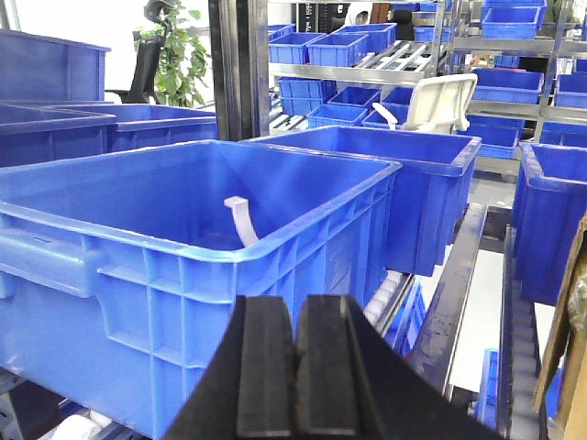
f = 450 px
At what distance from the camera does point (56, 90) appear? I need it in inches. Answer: about 44.9 in
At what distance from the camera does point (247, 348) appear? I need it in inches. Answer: about 3.6 in
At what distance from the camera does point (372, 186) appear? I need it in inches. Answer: about 19.1 in
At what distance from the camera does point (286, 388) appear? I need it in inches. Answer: about 3.2 in
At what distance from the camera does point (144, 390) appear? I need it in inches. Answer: about 12.3 in
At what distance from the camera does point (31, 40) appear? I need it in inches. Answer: about 42.3 in
